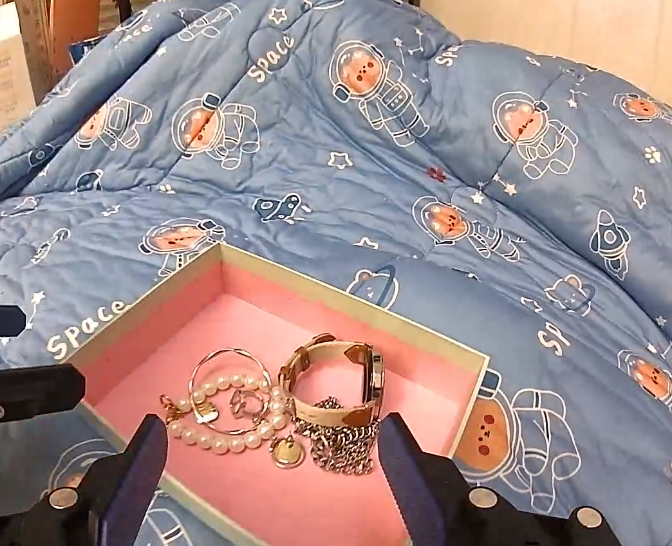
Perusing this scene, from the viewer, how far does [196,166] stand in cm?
42.7

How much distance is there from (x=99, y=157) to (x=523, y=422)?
51.7 cm

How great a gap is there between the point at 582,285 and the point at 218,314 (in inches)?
13.80

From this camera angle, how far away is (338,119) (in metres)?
0.441

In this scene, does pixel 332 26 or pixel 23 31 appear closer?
pixel 332 26

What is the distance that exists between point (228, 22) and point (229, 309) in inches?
14.02

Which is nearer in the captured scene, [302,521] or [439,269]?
[302,521]

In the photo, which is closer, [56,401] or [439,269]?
[56,401]

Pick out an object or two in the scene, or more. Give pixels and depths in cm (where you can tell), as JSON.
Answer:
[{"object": "pearl bracelet", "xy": [233, 440]}, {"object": "watch", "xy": [336, 376], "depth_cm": 25.0}, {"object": "silver chain", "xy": [346, 447]}]

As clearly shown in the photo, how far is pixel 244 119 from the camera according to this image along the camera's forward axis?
424 mm

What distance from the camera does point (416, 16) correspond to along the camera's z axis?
0.473 meters

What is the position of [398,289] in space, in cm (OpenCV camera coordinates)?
(4.6, 1.1, 29.3)

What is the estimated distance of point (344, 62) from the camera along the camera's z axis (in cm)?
41.1

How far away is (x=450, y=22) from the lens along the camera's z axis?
1.099 meters

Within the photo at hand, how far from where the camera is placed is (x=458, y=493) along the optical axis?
0.075m

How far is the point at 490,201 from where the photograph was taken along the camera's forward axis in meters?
0.421

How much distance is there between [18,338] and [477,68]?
1.794ft

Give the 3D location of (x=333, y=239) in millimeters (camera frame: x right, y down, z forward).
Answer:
(-2, -32, 374)
